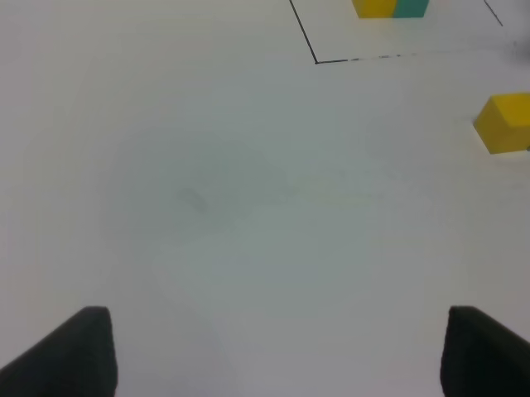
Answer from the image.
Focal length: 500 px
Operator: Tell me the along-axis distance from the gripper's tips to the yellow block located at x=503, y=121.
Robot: 328 millimeters
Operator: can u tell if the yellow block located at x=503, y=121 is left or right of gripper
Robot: Right
